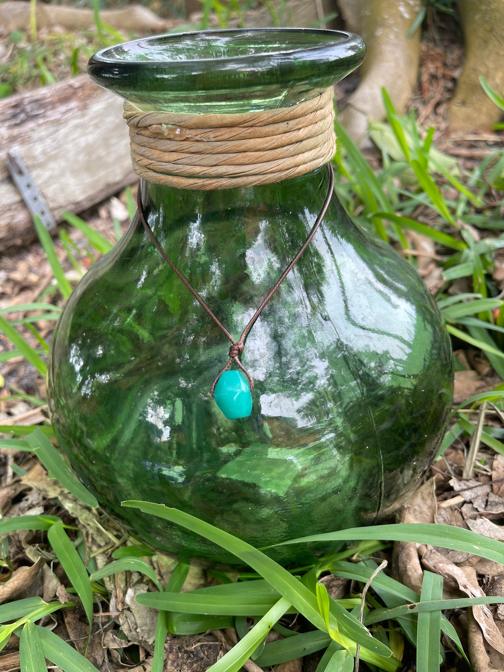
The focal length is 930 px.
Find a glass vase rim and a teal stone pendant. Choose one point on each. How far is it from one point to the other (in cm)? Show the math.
Glass vase rim: at (245, 66), depth ≈ 37.8 cm
Teal stone pendant: at (233, 395), depth ≈ 40.6 cm
Offset in the image plane ≈ 13.5 cm
Depth offset = 40.6 − 37.8 = 2.8 cm
Straight-line distance = √(offset in the image plane² + depth offset²) = √(13.5² + 2.8²) = 13.8 cm
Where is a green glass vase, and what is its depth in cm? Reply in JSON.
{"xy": [294, 355], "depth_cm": 43.2}
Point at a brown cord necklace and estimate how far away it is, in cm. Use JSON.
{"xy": [251, 322], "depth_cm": 42.8}
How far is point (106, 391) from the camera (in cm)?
45.4
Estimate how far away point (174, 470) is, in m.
0.438
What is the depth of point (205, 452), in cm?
43.2
